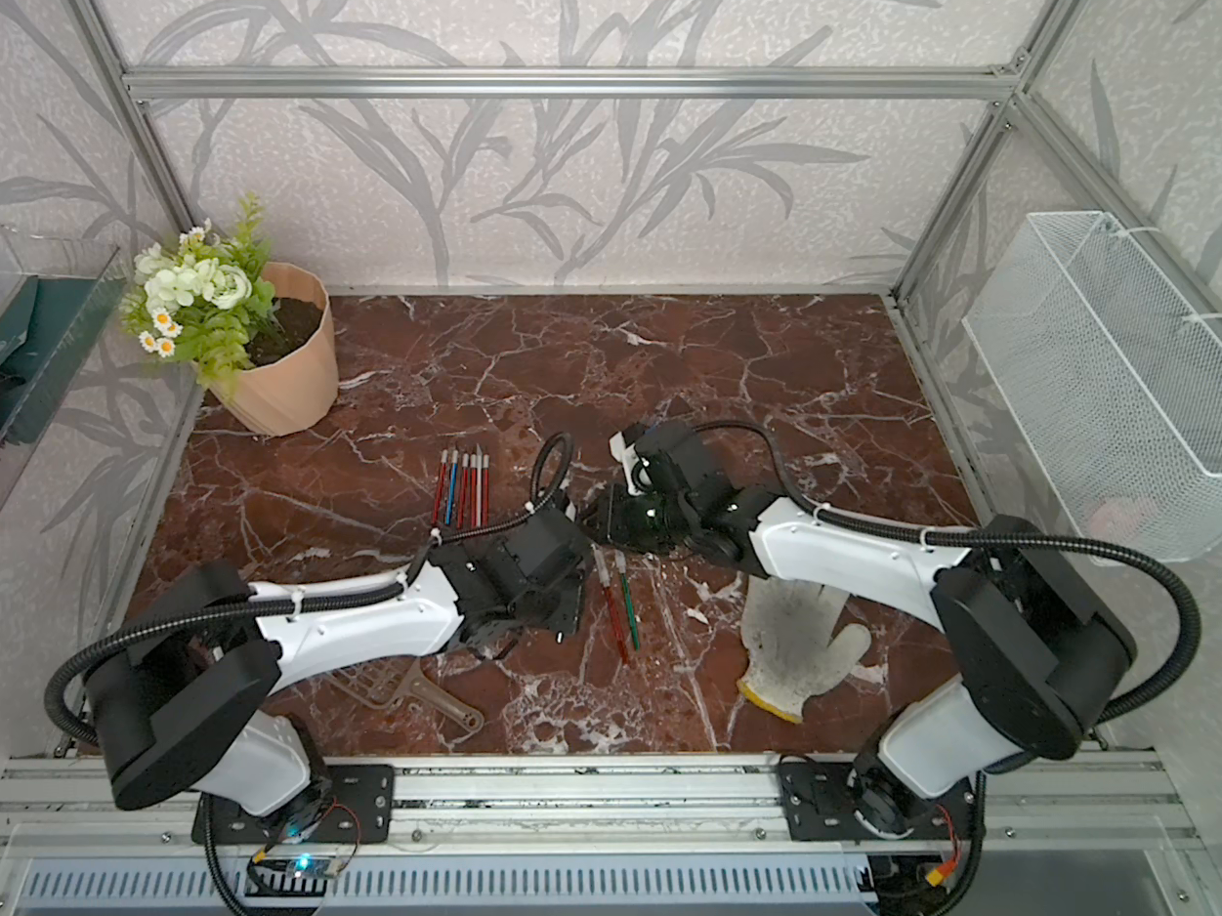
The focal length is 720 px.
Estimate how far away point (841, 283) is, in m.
1.27
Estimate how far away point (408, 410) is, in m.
1.08
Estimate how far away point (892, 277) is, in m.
1.25
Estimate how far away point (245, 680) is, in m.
0.42
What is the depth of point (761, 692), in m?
0.82
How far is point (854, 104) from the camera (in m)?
1.01
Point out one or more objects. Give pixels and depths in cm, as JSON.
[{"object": "aluminium base rail", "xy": [20, 808], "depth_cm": 76.3}, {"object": "green garden trowel", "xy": [50, 328], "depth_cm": 74.7}, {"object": "artificial white flower plant", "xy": [201, 294], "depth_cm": 80.6}, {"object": "terracotta flower pot", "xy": [292, 377], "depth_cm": 90.9}]
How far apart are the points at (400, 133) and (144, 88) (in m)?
0.34
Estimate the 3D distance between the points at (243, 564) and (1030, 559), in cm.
84.6
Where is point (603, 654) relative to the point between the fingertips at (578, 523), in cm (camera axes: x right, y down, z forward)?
2.7, 14.8, -3.0
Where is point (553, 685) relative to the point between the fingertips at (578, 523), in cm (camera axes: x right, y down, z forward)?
-3.3, 17.5, -4.9
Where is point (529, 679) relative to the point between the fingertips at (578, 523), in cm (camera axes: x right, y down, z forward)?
-6.0, 17.0, -4.6
